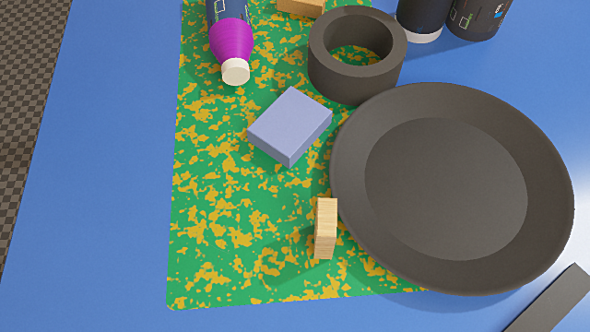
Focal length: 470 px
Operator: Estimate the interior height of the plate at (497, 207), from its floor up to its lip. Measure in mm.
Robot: 15 mm
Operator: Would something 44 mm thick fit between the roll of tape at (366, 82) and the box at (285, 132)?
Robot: no
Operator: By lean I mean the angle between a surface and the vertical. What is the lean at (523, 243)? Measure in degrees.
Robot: 68 deg
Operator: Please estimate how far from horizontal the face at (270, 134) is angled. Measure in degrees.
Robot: 0 deg
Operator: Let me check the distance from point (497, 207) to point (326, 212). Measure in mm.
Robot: 180 mm
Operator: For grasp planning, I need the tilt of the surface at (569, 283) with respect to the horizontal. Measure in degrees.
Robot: 0 deg
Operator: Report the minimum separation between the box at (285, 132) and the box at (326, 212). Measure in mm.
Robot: 64 mm
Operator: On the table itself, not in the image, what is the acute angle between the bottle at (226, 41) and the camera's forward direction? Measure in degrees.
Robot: 10 deg
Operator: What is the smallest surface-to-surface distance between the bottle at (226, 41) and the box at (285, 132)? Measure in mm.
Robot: 42 mm
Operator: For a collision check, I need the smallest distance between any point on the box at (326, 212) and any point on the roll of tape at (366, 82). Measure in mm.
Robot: 144 mm
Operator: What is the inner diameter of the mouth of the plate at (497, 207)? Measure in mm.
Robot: 230 mm
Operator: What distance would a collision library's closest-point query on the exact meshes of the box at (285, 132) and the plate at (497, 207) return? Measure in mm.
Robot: 17 mm
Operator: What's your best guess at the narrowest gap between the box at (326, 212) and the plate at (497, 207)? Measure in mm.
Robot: 5 mm
